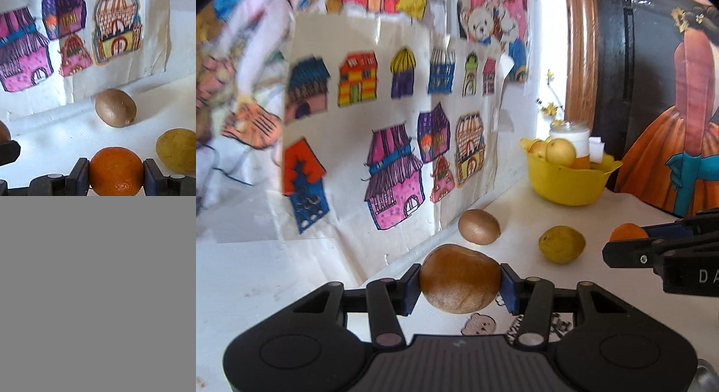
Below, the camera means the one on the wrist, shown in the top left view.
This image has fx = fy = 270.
### need width of the oval fuzzy brown kiwi seen at (115,108)
Give it in centimetres.
5.7 cm

### Distance from camera: which is greater, the small round orange citrus fruit seen at (117,173) or the oval fuzzy brown kiwi seen at (115,108)?
the oval fuzzy brown kiwi

### How far away does the dull yellow-green lumpy lemon-like fruit seen at (185,151) sit from the point where this was shot in centimetres?
29.7 cm

